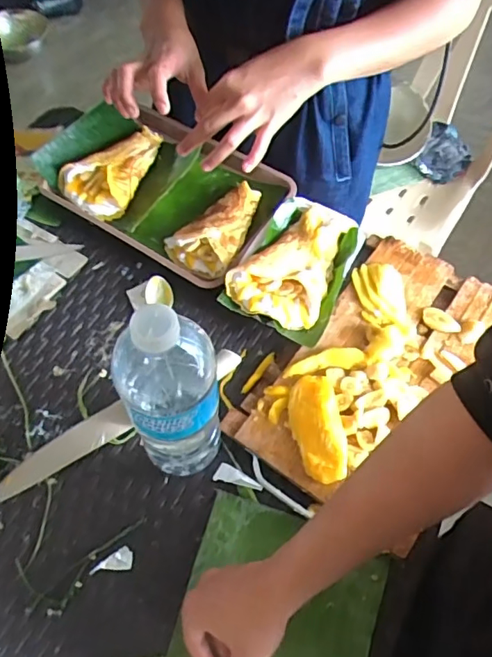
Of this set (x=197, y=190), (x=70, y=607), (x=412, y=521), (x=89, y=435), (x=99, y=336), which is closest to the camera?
(x=412, y=521)

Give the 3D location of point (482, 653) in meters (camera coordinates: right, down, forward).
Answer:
(0.179, 0.245, 0.396)

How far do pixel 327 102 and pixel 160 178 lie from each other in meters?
0.230

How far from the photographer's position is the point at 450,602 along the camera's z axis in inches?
17.65

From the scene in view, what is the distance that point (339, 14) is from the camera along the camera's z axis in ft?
1.675

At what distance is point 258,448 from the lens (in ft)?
1.763

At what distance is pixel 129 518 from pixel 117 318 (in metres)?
0.227

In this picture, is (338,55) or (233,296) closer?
(338,55)

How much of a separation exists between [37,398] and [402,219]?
0.833m

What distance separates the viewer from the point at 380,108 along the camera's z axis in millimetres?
677

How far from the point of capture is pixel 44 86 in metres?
1.652

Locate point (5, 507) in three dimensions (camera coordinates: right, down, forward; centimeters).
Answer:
(-23.6, 17.5, 51.6)

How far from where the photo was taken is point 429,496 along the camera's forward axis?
352 mm

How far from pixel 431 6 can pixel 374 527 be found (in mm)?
483

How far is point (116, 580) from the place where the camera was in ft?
1.616

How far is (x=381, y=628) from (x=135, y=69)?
57.0 centimetres

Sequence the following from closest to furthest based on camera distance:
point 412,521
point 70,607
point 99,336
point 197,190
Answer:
point 412,521 → point 70,607 → point 99,336 → point 197,190

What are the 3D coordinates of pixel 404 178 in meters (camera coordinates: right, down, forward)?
(0.340, -0.321, 1.125)

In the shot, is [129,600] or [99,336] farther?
[99,336]

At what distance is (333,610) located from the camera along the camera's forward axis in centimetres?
47.8

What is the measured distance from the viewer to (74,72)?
1656 millimetres

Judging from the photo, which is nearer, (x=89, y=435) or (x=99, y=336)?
(x=89, y=435)

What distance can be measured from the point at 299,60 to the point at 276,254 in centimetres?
20.4
